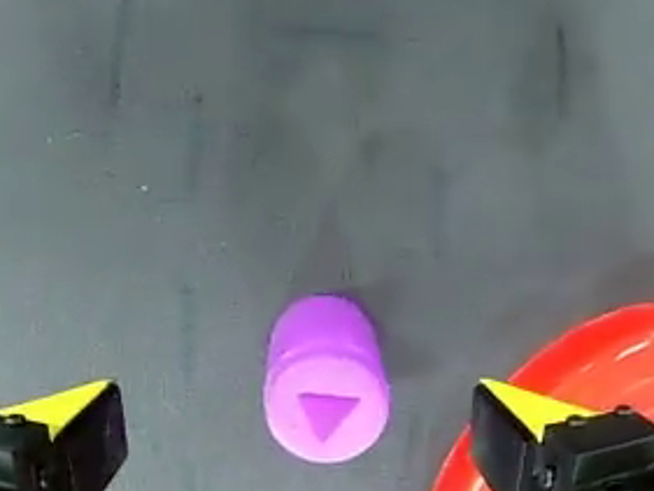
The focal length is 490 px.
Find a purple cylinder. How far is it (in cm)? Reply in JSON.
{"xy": [327, 378], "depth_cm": 10.6}
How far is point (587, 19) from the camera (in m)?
0.151
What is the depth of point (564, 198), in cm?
15.6
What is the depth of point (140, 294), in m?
0.163
